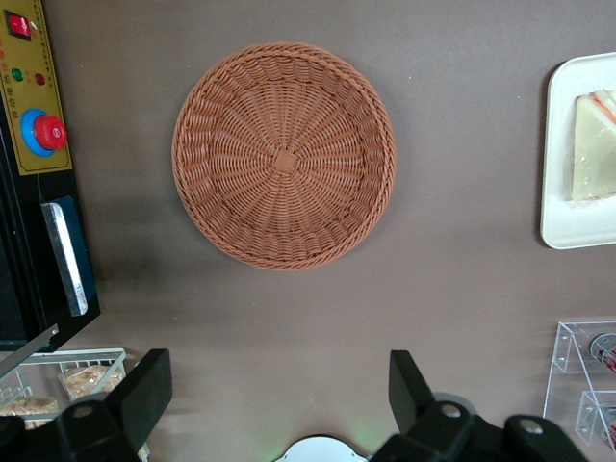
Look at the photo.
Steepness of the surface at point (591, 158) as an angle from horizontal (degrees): 1
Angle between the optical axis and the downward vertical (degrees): 17
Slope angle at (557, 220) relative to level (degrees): 1
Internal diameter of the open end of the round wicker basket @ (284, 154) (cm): 27.5
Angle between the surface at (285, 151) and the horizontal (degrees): 2
